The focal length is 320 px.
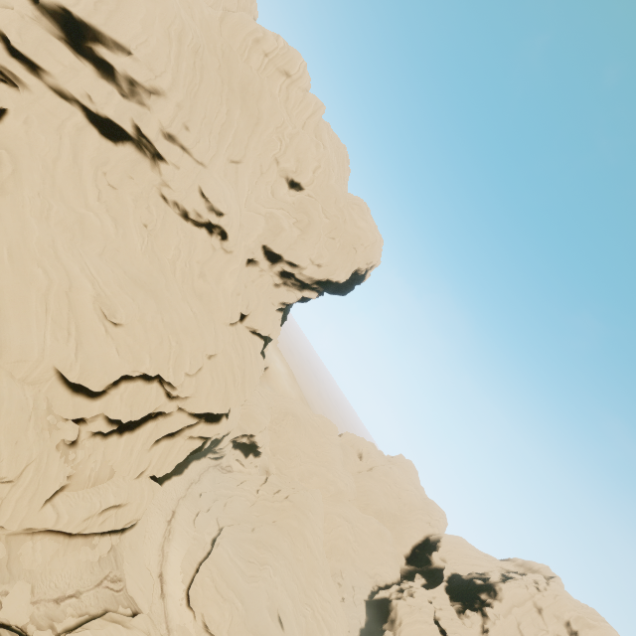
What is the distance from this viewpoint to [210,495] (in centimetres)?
4794

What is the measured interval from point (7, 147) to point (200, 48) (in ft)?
59.1

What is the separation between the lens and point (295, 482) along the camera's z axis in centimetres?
5875

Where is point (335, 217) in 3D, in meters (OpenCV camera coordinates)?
(2.15, -12.47, 39.31)

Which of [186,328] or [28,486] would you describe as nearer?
[28,486]

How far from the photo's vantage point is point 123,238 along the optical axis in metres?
27.6

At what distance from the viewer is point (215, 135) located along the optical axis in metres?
31.9

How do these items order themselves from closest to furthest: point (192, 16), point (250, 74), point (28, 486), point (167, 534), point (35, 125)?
point (28, 486) < point (35, 125) < point (192, 16) < point (250, 74) < point (167, 534)

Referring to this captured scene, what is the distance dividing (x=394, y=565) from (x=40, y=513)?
73.3 metres

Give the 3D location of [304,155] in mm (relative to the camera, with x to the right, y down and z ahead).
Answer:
(-1639, -19847, 38844)

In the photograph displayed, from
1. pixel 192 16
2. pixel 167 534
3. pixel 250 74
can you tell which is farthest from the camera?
pixel 167 534

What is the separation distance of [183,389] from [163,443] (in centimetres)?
731

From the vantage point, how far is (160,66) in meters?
26.0

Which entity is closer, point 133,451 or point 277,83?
point 133,451

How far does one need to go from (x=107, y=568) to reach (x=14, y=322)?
24.3 meters

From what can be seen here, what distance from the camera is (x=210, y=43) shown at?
105ft

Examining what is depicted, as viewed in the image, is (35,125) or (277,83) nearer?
(35,125)

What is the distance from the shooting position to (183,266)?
31.8 meters

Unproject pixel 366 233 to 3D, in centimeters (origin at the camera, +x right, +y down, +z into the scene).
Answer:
(636, -1121, 4197)

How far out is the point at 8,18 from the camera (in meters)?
23.2

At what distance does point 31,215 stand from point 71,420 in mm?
15583

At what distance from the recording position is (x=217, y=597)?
3506 centimetres

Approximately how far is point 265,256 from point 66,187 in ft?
60.3
